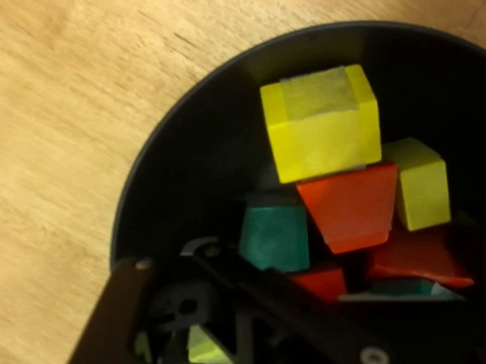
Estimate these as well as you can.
**Question:** If the camera panned left, would the yellow block @ (329, 141)'s distance from the centre of the view grow?
(a) yes
(b) no
**Answer:** (a) yes

**Question:** Interpolating halfway from the red block @ (352, 210) toward the teal block @ (275, 237), is the new point to the right or left of where you started?
(a) left
(b) right
**Answer:** (a) left

**Question:** To shift a digital zoom from framing the teal block @ (275, 237) to framing the red block @ (352, 210), which horizontal direction must the view pan in the image, left or right?
(a) right
(b) left
**Answer:** (a) right

**Question:** If x were measured leftward from the right edge, which of the yellow block @ (329, 141) and the image centre would have the higher x, the object or the centre?
(a) the centre
(b) the object
**Answer:** (a) the centre

**Question:** Which way does the tape @ (319, 94) travel if it's shoved inward, toward the photo's middle, right or left?
(a) left
(b) right
**Answer:** (a) left

